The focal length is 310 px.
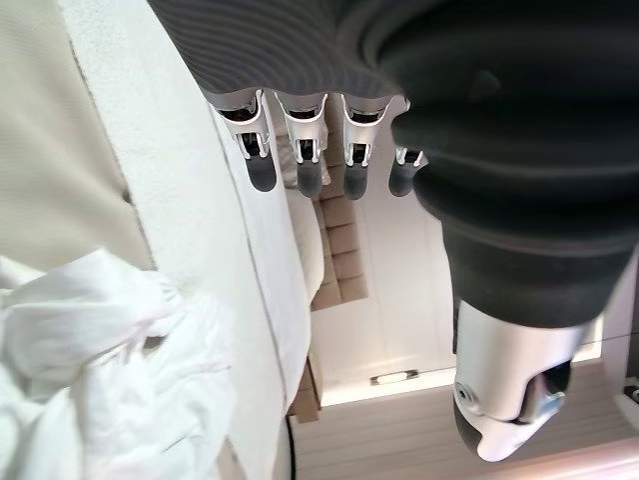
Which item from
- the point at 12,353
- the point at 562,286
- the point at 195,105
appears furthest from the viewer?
the point at 195,105

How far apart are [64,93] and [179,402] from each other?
388 millimetres

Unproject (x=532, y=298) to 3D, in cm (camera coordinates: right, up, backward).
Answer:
(3.7, -0.8, -5.8)

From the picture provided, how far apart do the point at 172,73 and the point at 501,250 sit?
723 millimetres

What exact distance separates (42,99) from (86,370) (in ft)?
0.91

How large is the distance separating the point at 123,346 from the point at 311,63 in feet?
0.90

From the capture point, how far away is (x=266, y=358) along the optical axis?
34.13 inches

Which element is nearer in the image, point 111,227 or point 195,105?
point 111,227

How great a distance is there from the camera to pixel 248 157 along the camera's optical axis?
15.3 centimetres

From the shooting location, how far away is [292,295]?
1185 mm

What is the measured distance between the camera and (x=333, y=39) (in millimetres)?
62

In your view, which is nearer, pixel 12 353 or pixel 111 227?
pixel 12 353

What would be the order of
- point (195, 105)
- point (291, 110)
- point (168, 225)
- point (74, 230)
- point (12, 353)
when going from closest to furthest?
point (291, 110) → point (12, 353) → point (74, 230) → point (168, 225) → point (195, 105)

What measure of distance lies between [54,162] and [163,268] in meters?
0.19

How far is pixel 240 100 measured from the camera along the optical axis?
0.317 ft

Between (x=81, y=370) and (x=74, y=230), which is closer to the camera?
(x=81, y=370)

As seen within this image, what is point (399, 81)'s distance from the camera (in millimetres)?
60

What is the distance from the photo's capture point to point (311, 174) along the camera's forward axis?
165 millimetres

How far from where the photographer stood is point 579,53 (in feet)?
0.13

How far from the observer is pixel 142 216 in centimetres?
43.6

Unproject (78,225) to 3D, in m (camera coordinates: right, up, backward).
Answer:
(-0.268, 0.034, -0.330)

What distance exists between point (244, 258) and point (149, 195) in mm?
370

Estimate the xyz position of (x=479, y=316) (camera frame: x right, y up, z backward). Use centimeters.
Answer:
(3.2, -1.2, -6.7)
